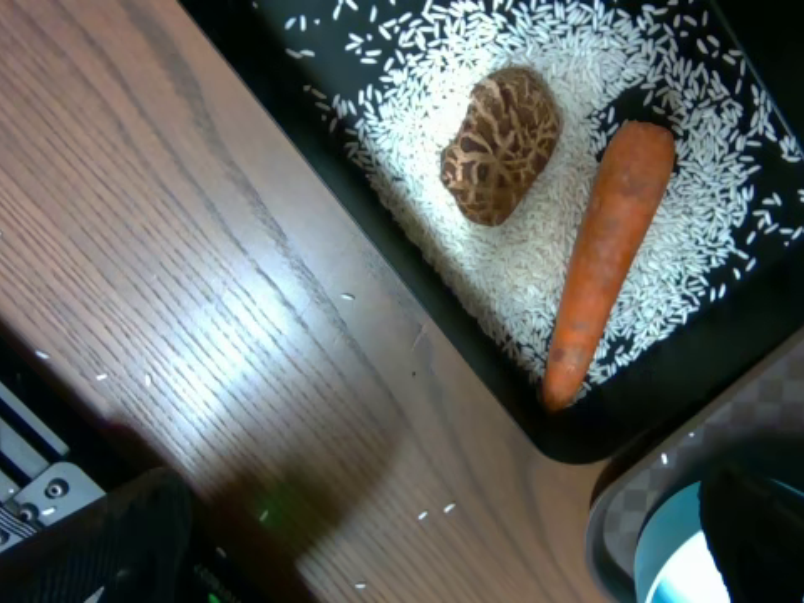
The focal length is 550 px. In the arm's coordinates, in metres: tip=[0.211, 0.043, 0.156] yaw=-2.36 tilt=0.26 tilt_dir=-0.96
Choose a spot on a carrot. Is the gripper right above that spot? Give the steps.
Carrot: pixel (637, 159)
Spot straight below the gripper: (429, 311)
Gap right in the picture ≈ 0.082 m
Gap up in the picture ≈ 0.065 m
Picture right, in the arm's axes = (cos(yaw), sin(yaw)) = (cos(-2.36), sin(-2.36)) = (-0.710, -0.704)
Picture up, in the arm's axes = (-sin(yaw), cos(yaw)) = (0.704, -0.710)
Move = gap right · picture right + gap up · picture up = 0.082 · (-0.710, -0.704) + 0.065 · (0.704, -0.710) = (-0.012, -0.104) m
New position = tip + move = (0.211, 0.043) + (-0.012, -0.104) = (0.199, -0.061) m
Distance to move = √((-0.012)² + (-0.104)²) = 0.105 m
Lined up (within 0.02 m)? 0.105 ≥ 0.02, so no
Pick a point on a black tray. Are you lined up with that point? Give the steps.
Black tray: pixel (783, 32)
Spot straight below the gripper: (429, 311)
Gap right in the picture ≈ 0.140 m
Gap up in the picture ≈ 0.115 m
Picture right, in the arm's axes = (cos(yaw), sin(yaw)) = (cos(-2.36), sin(-2.36)) = (-0.710, -0.704)
Picture up, in the arm's axes = (-sin(yaw), cos(yaw)) = (0.704, -0.710)
Move = gap right · picture right + gap up · picture up = 0.140 · (-0.710, -0.704) + 0.115 · (0.704, -0.710) = (-0.018, -0.180) m
New position = tip + move = (0.211, 0.043) + (-0.018, -0.180) = (0.193, -0.137) m
Distance to move = √((-0.018)² + (-0.180)²) = 0.181 m
Lined up (within 0.02 m)? 0.181 ≥ 0.02, so no
